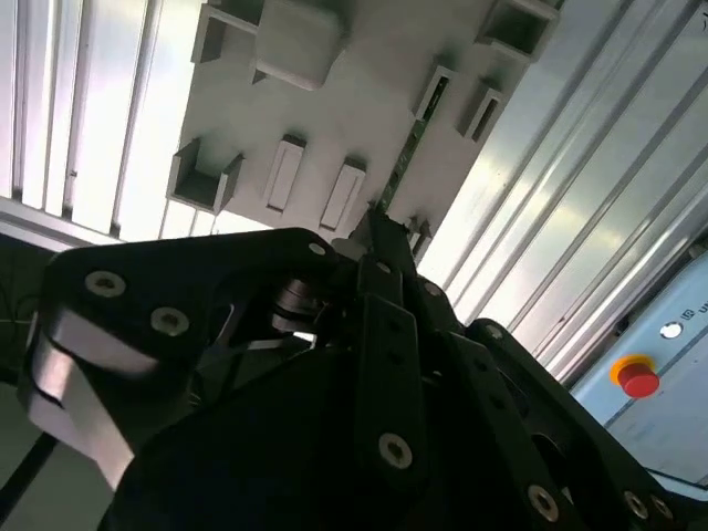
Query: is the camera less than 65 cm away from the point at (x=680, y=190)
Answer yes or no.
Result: Yes.
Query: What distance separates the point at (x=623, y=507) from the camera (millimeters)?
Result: 79 mm.
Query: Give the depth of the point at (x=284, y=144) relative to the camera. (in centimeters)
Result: 30.9 cm.
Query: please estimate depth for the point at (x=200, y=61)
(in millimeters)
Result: 259 mm.
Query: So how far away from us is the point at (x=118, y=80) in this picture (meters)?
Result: 0.307 m.
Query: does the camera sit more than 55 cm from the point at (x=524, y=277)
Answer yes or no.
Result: No.
